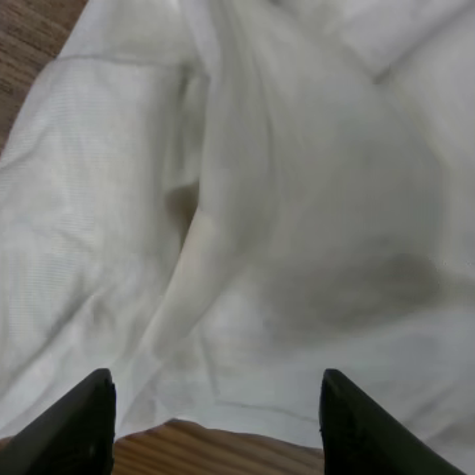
### Straight-line distance, gripper fingertips to the white cloth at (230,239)? (in cm)
6.0

